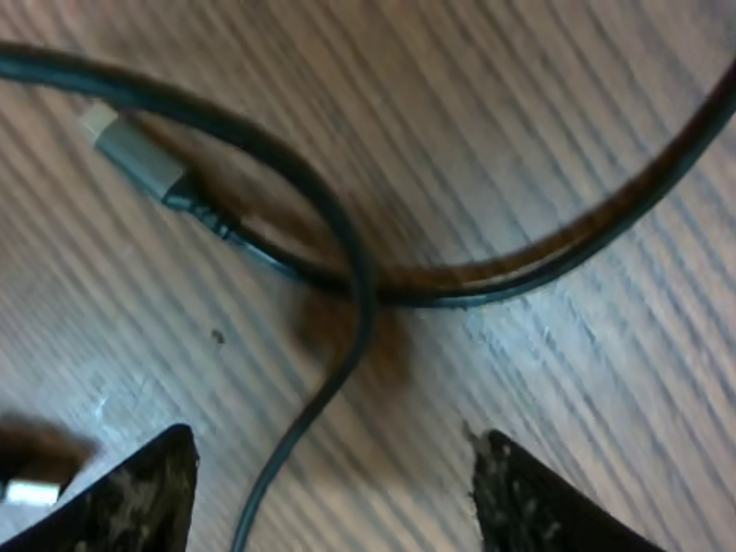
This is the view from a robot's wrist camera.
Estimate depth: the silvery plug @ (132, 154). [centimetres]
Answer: 11.2 centimetres
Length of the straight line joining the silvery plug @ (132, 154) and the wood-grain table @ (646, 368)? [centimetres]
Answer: 13.7 centimetres
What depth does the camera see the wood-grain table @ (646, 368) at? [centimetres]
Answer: 13.0 centimetres
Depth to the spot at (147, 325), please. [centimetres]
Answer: 12.5 centimetres
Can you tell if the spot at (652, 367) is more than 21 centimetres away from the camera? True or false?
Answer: false
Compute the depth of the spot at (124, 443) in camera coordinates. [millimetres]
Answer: 130 millimetres
